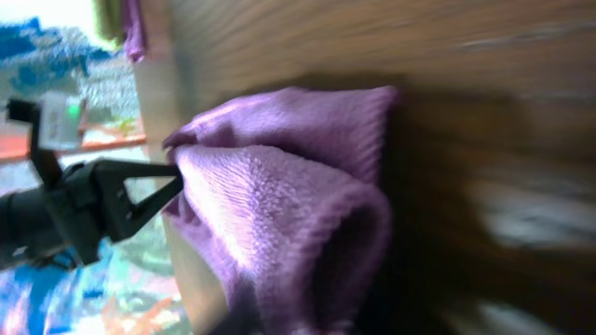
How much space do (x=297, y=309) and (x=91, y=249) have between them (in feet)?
0.76

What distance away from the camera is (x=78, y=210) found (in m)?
0.23

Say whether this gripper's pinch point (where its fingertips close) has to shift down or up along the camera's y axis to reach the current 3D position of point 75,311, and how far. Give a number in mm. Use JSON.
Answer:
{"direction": "down", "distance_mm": 520}

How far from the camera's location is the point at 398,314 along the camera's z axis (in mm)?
79

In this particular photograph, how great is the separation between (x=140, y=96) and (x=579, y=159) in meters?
0.81

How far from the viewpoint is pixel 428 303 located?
69 millimetres

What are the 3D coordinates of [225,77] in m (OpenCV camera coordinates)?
(-0.036, -0.046, 0.158)

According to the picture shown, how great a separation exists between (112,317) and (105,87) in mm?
908

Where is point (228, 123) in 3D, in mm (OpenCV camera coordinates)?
(-30, -19, 136)

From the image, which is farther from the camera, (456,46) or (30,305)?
(30,305)

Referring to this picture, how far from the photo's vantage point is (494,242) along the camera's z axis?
0.05 meters

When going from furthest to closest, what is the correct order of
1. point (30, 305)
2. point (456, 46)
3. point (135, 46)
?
point (30, 305) → point (135, 46) → point (456, 46)

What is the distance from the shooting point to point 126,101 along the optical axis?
3.521 feet

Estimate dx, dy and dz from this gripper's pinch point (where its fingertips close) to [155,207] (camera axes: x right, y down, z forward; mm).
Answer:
(-129, 4, 184)

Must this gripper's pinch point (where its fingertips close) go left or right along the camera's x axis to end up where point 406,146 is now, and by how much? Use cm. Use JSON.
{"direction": "right", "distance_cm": 2.4}

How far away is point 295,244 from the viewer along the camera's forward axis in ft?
0.21

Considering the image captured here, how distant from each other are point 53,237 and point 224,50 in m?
0.21

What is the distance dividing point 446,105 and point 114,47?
1.738 ft

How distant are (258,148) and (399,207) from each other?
0.05 meters

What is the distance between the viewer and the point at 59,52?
0.95 m

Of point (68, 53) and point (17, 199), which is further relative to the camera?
point (68, 53)

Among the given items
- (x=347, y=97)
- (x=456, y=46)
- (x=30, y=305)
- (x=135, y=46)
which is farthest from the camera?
(x=30, y=305)

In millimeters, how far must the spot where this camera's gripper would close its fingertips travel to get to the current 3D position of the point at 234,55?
103

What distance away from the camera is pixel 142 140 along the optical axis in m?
1.12

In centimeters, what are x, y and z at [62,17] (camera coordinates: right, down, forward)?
(-73.1, -46.9, 94.1)

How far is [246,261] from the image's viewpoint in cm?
8.4
